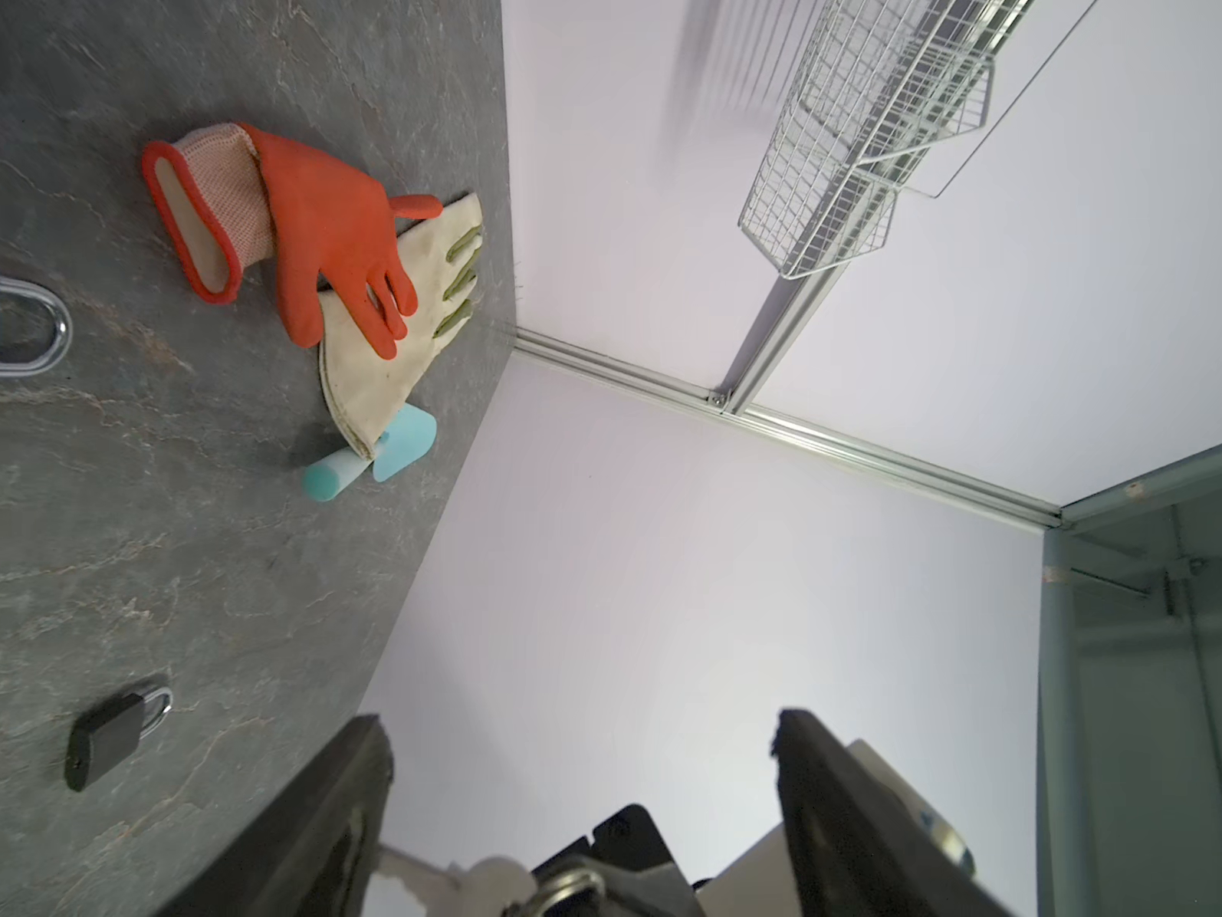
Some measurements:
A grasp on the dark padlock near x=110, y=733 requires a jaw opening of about 3.0 cm.
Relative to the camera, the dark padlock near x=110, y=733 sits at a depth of 25.3 cm.
